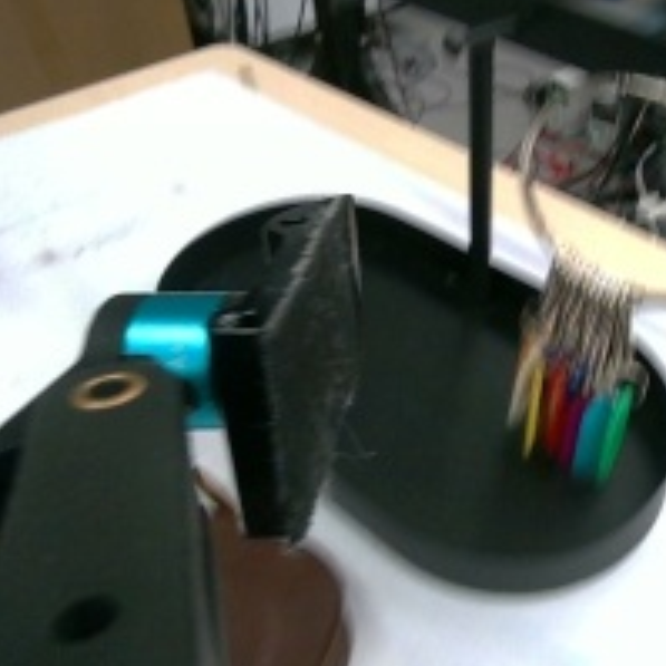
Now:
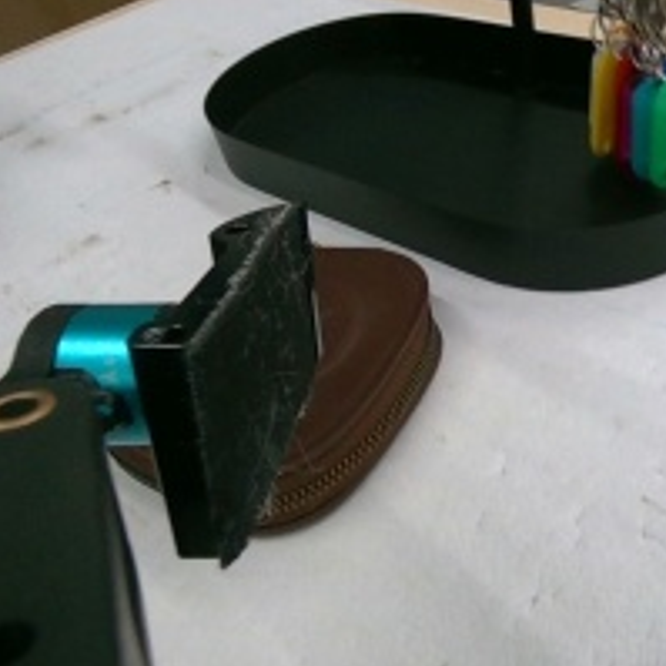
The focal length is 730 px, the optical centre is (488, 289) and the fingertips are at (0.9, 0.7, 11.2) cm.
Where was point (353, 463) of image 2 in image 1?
out of view
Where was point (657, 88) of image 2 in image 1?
[588, 410]
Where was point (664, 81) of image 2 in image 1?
[593, 410]
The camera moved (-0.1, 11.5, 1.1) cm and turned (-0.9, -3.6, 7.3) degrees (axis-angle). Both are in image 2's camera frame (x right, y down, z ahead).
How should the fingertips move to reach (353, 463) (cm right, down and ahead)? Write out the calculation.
Match in image 1: out of view, so can't triangulate
Estimated depth ~ 21.5 cm
Right of the camera = (x - centre x) * depth / focal length = (353 - 488) * 21.5 / 730 = -4.0 cm
Down from the camera = (y - centre y) * depth / focal length = (463 - 289) * 21.5 / 730 = 5.1 cm
From the fingertips = (right, down, depth) - fingertips = (-4.0, 5.1, 21.5) - (0.9, 0.7, 11.2) = (-4.9, 4.4, 10.3) cm
Between the fingers? no
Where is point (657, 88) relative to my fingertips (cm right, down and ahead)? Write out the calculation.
Match in image 1: (588, 410)
Lens distortion: small
Without the rotation = (588, 410) rotated by (0.9, 3.6, -7.3) degrees = (649, 383)
Shift in y = 383 - 88 = 295 px
Pixels from centre = 383 - 289 = 94 px
Depth = (focal length * move down - pixels from centre * move ahead) / shift = (730 * 11.5 - 94 * 1.1) / 295 = (8395 - 103.4) / 295 = 8291.6 / 295 = 28.1 cm
Right of the camera = (x - centre x) * depth / focal length = (657 - 488) * 28.1 / 730 = 6.5 cm
Down from the camera = (y - centre y) * depth / focal length = (88 - 289) * 28.1 / 730 = -7.7 cm
From the fingertips = (right, down, depth) - fingertips = (6.5, -7.7, 28.1) - (0.9, 0.7, 11.2) = (5.6, -8.4, 16.9) cm
Between the fingers? no
